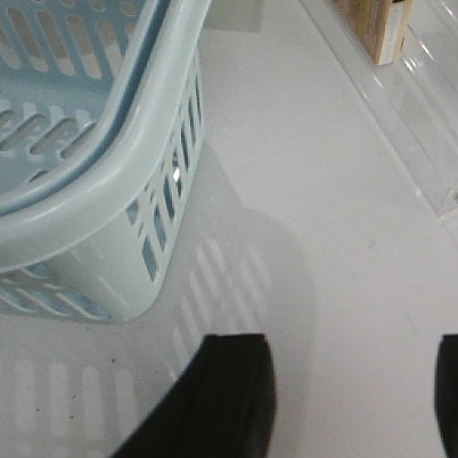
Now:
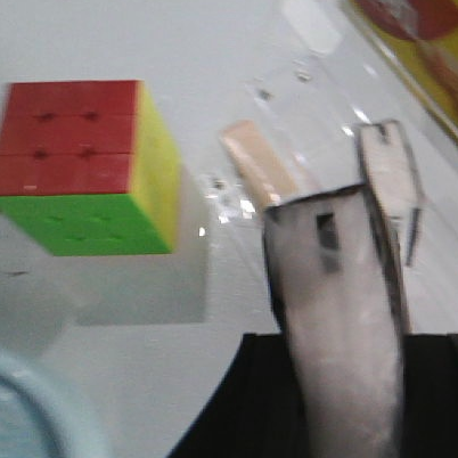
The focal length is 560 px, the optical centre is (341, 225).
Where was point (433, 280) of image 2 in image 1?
[455, 24]
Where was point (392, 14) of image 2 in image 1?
out of view
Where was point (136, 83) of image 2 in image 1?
out of view
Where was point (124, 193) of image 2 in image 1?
out of view
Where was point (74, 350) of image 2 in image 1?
hidden
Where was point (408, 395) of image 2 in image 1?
on the gripper
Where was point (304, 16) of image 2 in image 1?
out of view
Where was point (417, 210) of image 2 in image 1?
out of view
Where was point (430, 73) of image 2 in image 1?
out of view
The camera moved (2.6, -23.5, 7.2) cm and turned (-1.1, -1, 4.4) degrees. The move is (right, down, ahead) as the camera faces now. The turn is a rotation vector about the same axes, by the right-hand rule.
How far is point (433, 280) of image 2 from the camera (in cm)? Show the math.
Same point in image 1: (455, 24)
Lens distortion: small
Corrected for the turn = (455, 24) rotated by (1.1, 1, -4.4) degrees = (450, 2)
Disparity in y = 2 - 280 = -278 px
Pixels from centre = 2 - 225 = -223 px
Depth = (focal length * move down - pixels from centre * move ahead) / disparity = (560 * (-23.5) - (-223) * 7.2) / (-278) = (-13160 - (-1605.6)) / (-278) = -11554.4 / (-278) = 41.6 cm
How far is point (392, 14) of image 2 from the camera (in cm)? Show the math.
Same point in image 1: out of view, so can't triangulate
Estimated depth: about 28.2 cm
